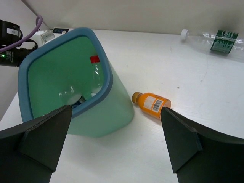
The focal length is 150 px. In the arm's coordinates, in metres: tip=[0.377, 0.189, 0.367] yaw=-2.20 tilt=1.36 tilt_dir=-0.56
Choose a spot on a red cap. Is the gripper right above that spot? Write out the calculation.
Red cap: at (94, 59)
Going straight down, the gripper lands at: (155, 148)
Gap right in the image ~ -0.123 m
Gap up in the image ~ 0.213 m
Image right, in the arm's axes = (cos(yaw), sin(yaw)) = (cos(-2.20), sin(-2.20)) = (-0.589, -0.808)
Image up, in the arm's axes = (-sin(yaw), cos(yaw)) = (0.808, -0.589)
Move = gap right * image right + gap up * image up = -0.123 * (-0.589, -0.808) + 0.213 * (0.808, -0.589) = (0.245, -0.026) m
Goal = tip + move = (0.377, 0.189) + (0.245, -0.026) = (0.622, 0.163) m
Length of the move = sqrt(0.245**2 + (-0.026)**2) = 0.246 m
Lined up (within 0.02 m)? 0.246 >= 0.02, so no
